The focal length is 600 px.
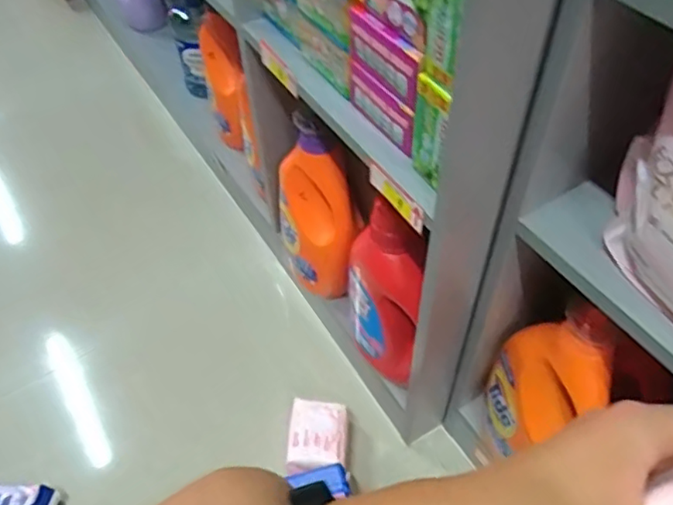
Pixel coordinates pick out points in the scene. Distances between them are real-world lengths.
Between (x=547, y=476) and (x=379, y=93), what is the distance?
16.87 inches

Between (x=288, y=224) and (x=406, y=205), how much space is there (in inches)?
15.14

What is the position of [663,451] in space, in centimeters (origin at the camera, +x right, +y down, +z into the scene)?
(14.6, 8.9, 26.7)

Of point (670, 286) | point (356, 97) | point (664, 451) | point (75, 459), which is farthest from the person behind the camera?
point (75, 459)

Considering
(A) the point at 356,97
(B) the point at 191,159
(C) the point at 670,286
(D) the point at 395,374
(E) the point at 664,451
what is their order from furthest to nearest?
(B) the point at 191,159, (D) the point at 395,374, (A) the point at 356,97, (C) the point at 670,286, (E) the point at 664,451

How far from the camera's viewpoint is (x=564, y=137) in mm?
498

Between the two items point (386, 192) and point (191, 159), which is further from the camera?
point (191, 159)

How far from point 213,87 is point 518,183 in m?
0.813

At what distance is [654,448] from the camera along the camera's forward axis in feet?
0.878

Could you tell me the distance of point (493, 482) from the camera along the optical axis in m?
0.268

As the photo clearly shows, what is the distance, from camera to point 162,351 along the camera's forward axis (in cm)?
123.9

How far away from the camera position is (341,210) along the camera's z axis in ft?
2.835

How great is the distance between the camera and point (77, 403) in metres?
1.036

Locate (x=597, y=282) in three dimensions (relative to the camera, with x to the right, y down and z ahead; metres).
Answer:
(0.259, 0.030, 0.591)

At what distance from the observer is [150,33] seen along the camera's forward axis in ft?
4.960

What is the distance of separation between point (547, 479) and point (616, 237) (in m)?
0.312

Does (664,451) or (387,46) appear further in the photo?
(387,46)

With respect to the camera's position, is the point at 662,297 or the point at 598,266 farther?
the point at 598,266

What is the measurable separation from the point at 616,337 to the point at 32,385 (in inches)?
36.05

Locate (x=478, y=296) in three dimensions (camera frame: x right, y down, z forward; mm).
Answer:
(160, 49, 668)

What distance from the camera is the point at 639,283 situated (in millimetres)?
505

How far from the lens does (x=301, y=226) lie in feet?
2.956

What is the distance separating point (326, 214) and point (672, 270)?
514 millimetres
